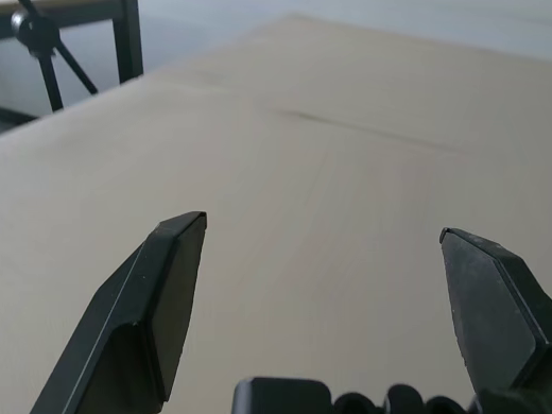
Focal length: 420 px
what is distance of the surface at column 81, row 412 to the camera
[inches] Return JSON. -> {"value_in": 2.5}
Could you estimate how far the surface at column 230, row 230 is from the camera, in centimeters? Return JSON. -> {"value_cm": 25.5}
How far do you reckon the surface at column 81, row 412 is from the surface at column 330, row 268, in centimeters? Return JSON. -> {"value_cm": 17.3}
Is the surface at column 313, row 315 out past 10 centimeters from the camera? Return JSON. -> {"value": true}
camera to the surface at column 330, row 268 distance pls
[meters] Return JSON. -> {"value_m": 0.226}
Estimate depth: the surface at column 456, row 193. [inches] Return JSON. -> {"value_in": 11.6}
